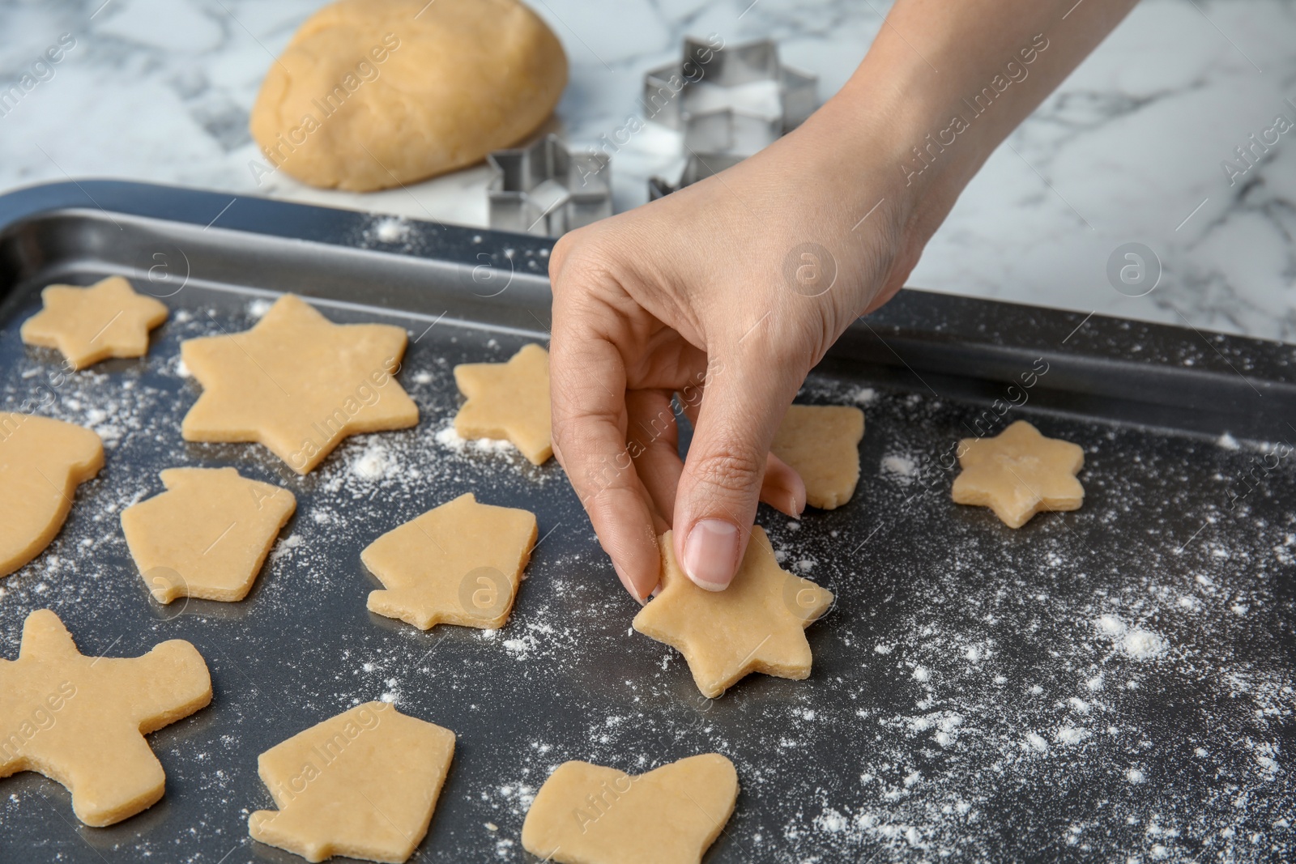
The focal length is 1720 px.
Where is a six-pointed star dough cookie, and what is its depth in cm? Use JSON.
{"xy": [297, 382], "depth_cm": 53.6}
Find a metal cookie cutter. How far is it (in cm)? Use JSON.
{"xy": [547, 188], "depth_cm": 63.6}
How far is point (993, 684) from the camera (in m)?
0.468
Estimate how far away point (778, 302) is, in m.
0.458
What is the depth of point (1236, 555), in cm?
49.7
